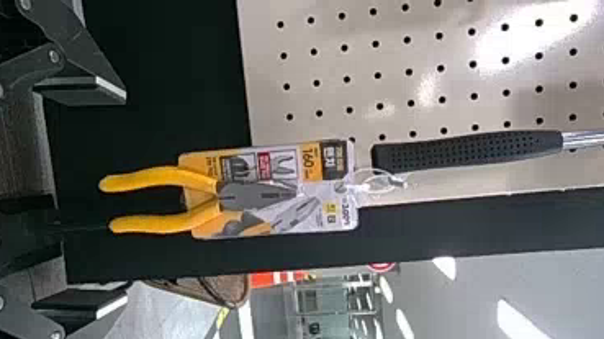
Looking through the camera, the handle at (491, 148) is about 26.3 cm away.
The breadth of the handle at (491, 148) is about 2.1 cm.
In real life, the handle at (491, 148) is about 13.6 cm long.
